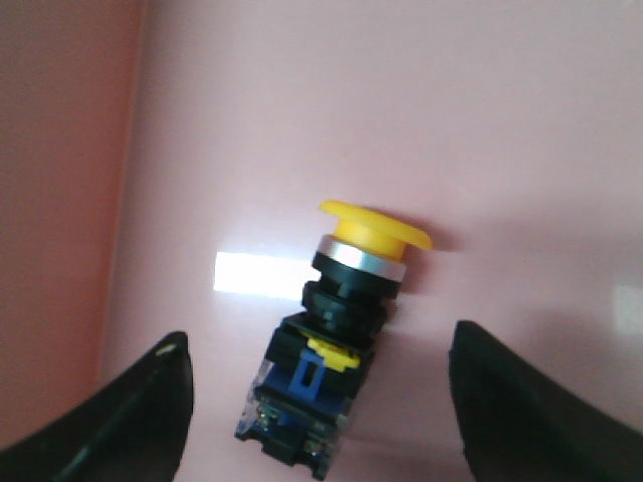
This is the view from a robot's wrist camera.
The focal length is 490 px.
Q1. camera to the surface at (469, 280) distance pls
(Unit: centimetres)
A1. 17.4 cm.

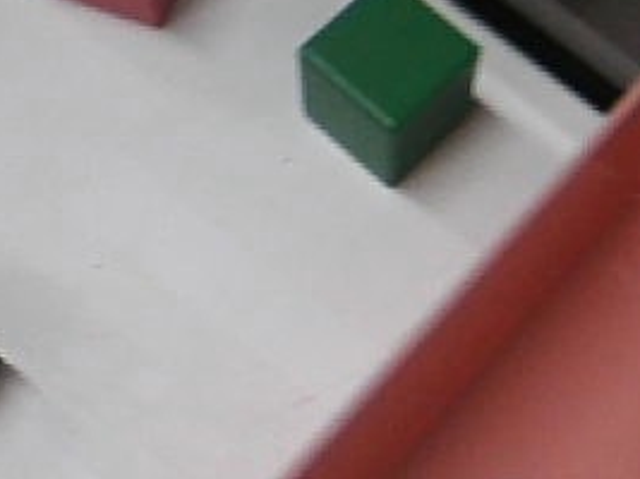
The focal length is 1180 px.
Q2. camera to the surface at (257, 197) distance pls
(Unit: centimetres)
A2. 46.4 cm.

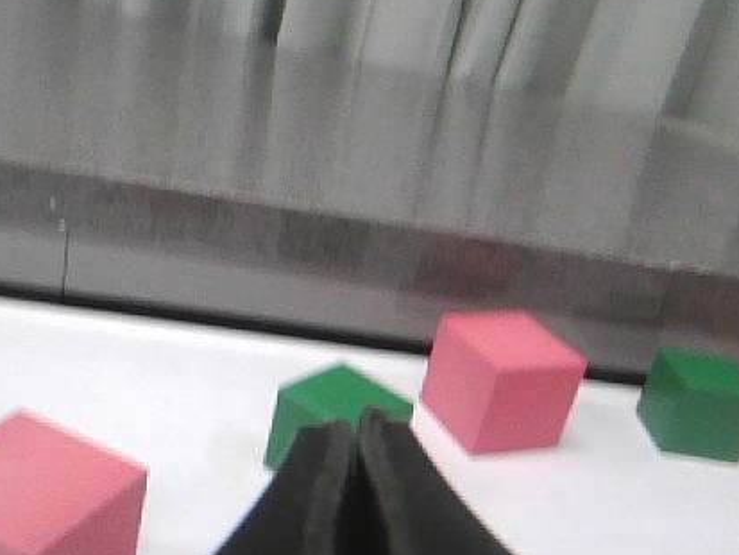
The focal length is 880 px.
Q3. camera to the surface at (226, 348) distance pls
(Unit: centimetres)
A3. 54.1 cm.

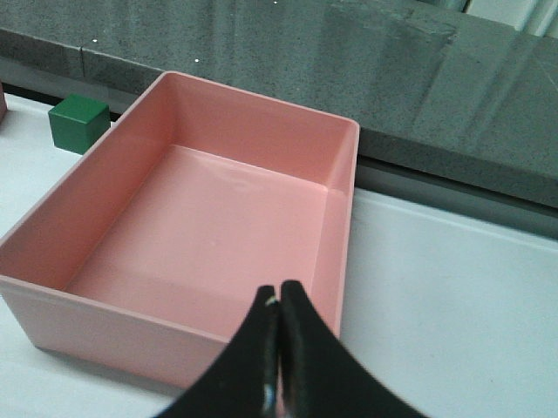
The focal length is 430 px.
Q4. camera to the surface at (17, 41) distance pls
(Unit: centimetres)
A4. 52.6 cm.

